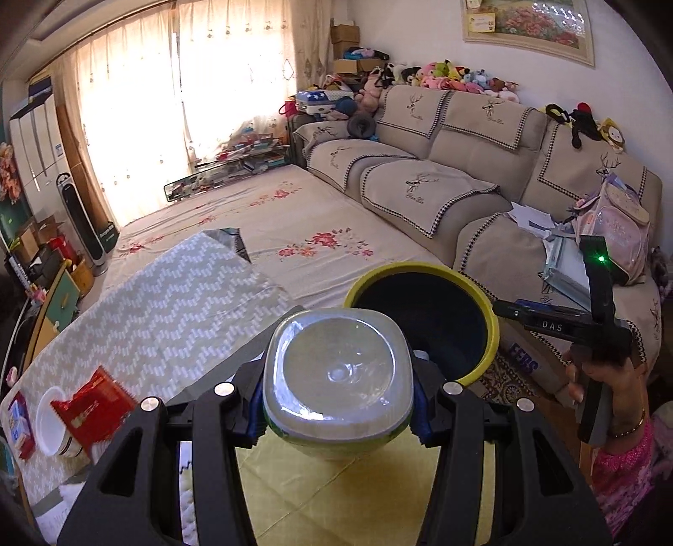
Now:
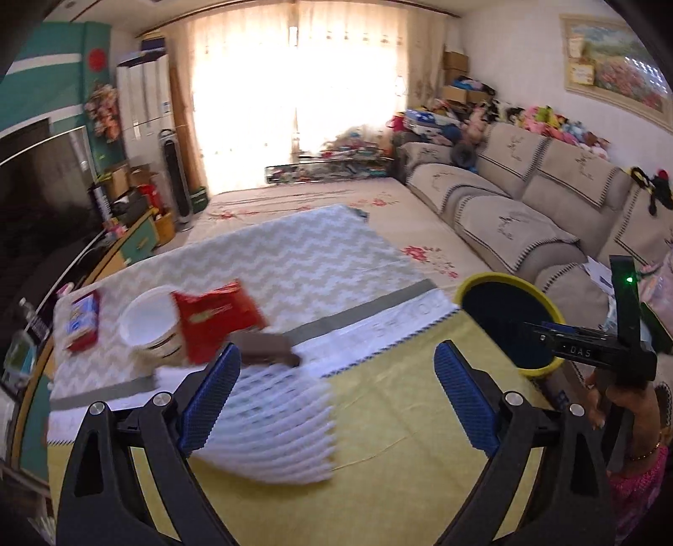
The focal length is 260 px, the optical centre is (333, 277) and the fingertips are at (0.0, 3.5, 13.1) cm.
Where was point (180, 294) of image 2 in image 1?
[58, 401]
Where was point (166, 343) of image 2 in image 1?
[70, 446]
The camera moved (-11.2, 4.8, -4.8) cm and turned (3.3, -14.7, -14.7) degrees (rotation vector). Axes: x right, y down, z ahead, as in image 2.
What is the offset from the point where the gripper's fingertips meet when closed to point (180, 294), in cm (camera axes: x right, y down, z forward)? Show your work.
Match in image 1: (58, 401)
Lens distortion: too large to triangulate
Estimated depth ≈ 23.2 cm
Right of the camera ≈ -15.8 cm
Down from the camera ≈ 1.8 cm
Offset = (right, down, depth) - fingertips = (-15.8, 1.8, 23.2) - (0.0, 3.5, 13.1) = (-15.8, -1.7, 10.1) cm
Would the fingertips close on that exact spot? no
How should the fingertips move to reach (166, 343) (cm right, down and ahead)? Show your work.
Match in image 1: (70, 446)
Lens distortion: too large to triangulate
Estimated depth ≈ 23.0 cm
Right of the camera ≈ -18.0 cm
Down from the camera ≈ 7.2 cm
Offset = (right, down, depth) - fingertips = (-18.0, 7.2, 23.0) - (0.0, 3.5, 13.1) = (-18.0, 3.7, 9.9) cm
Would the fingertips close on that exact spot? no
